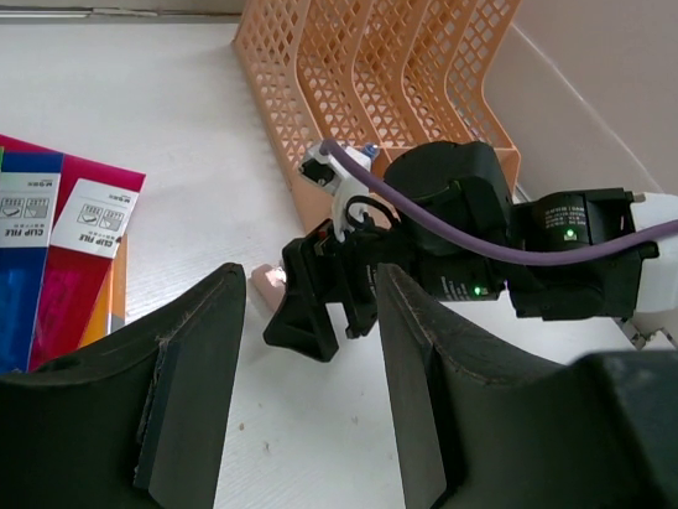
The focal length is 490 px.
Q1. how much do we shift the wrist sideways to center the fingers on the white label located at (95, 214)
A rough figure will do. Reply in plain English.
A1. Around 19 centimeters to the left.

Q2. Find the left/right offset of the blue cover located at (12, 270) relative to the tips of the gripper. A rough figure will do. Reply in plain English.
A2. I'd say 23 centimeters to the left.

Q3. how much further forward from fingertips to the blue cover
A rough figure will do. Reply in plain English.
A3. Close to 11 centimeters.

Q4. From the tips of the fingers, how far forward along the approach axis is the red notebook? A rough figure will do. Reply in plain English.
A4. Around 13 centimeters forward.

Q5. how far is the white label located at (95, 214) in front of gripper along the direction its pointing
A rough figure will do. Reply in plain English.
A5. About 18 centimeters along the axis.

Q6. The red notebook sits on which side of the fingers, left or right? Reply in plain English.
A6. Left, no doubt.

